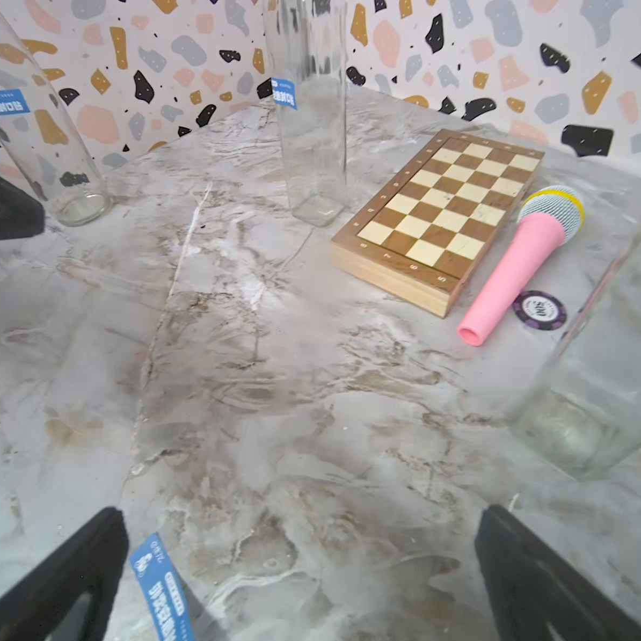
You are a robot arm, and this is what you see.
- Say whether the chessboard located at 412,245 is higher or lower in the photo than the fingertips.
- The chessboard located at 412,245 is higher in the photo.
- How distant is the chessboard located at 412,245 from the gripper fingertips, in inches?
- Something like 10.9 in.
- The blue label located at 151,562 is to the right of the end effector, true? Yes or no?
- No.
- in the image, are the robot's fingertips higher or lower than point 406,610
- In the image, the robot's fingertips appear higher than point 406,610.
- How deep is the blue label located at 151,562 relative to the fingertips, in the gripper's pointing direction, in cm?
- Estimated 7.4 cm.
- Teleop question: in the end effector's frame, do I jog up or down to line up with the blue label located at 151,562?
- Go down.
